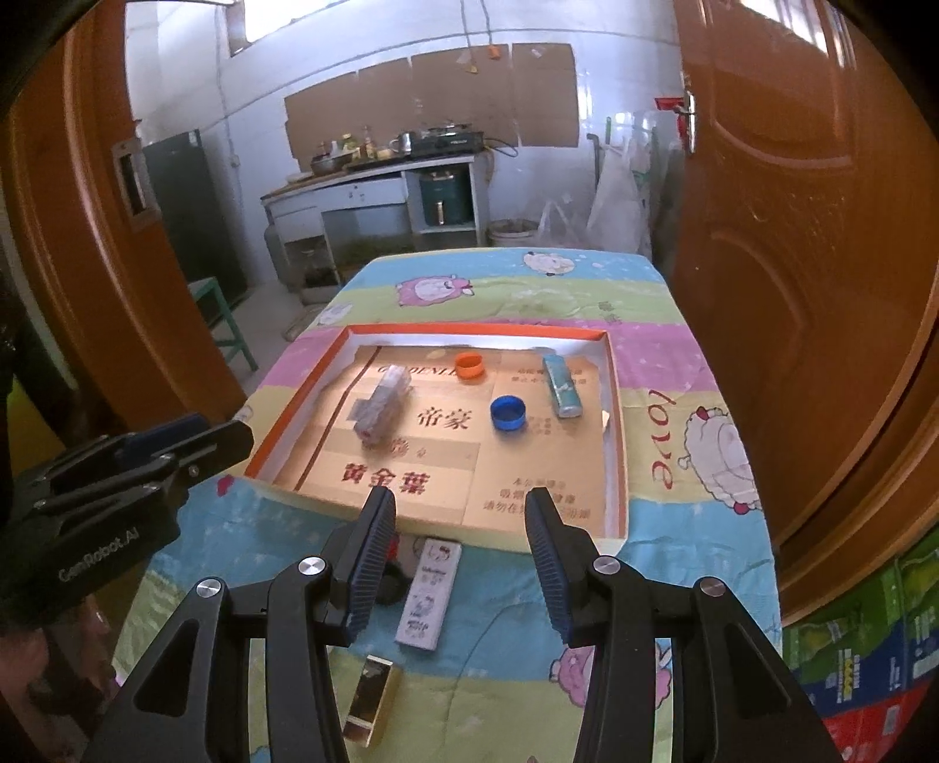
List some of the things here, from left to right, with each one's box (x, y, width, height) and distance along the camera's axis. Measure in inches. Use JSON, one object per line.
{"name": "green stool", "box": [188, 277, 71, 95], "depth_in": 46.6}
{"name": "clear plastic package", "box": [354, 366, 57, 80], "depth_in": 12.0}
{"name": "white rectangular box", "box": [396, 538, 65, 113], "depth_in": 7.5}
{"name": "black gas stove", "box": [411, 124, 74, 34], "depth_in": 50.4}
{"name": "orange plastic ring", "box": [454, 352, 31, 28], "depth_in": 14.9}
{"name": "blue bottle cap", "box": [490, 395, 36, 36], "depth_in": 12.1}
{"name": "white plastic bag", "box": [535, 200, 50, 49], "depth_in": 47.1}
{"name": "clear plastic package", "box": [542, 354, 41, 64], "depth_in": 11.9}
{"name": "white plastic bag", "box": [586, 115, 74, 145], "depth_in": 44.5}

